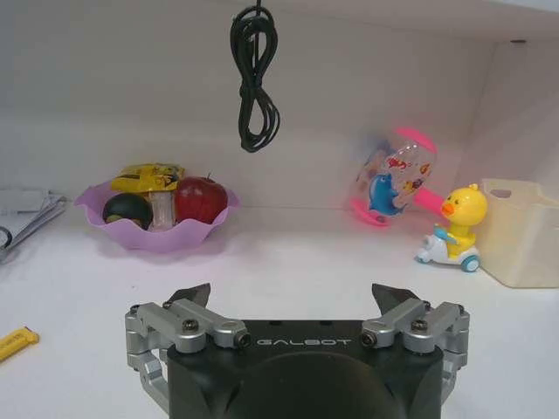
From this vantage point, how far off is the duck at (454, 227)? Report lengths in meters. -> 0.48 meters
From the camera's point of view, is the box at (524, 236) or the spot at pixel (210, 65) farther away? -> the spot at pixel (210, 65)
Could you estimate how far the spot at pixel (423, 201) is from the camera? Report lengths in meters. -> 0.63 meters
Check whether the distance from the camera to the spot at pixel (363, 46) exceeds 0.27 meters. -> yep
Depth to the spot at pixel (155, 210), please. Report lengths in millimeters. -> 484 millimeters
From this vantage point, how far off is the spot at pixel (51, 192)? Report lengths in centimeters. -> 56 centimeters
